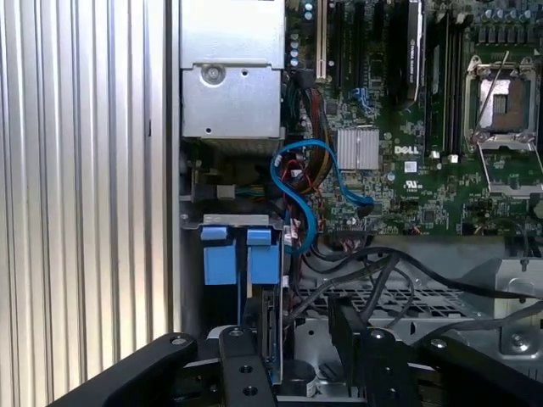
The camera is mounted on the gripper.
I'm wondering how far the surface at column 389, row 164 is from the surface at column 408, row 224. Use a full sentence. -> From the surface at column 408, row 224 to the surface at column 389, row 164 it is 2.7 in.
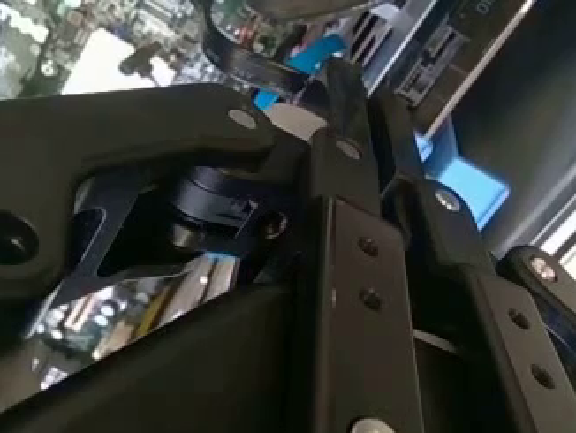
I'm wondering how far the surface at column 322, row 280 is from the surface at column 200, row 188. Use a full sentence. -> From the surface at column 200, row 188 to the surface at column 322, row 280 it is 1.2 in.
